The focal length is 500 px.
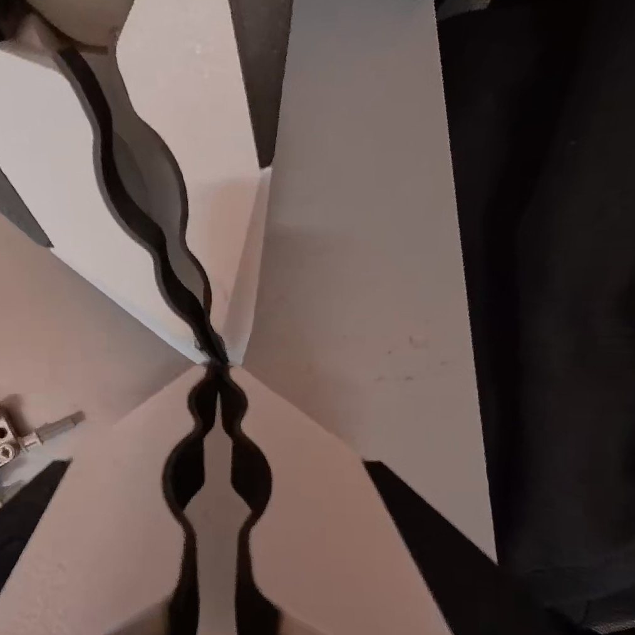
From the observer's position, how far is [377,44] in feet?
0.94

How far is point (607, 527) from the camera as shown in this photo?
26.6cm

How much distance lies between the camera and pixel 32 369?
0.20 meters

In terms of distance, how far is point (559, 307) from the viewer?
0.26 m

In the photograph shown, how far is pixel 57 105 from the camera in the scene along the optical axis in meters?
0.11

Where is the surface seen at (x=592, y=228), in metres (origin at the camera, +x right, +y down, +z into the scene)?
(0.112, -0.031, 0.250)

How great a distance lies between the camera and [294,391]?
0.24 metres

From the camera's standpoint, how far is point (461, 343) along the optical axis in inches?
11.00

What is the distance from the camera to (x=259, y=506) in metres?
0.10

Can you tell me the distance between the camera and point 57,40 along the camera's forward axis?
12.8 centimetres

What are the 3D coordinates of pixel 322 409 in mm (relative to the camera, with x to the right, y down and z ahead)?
(2, 47, 247)

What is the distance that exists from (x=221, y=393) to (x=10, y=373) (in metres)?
0.13

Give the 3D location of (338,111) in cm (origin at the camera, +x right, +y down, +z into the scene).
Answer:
(0.6, -9.3, 27.3)
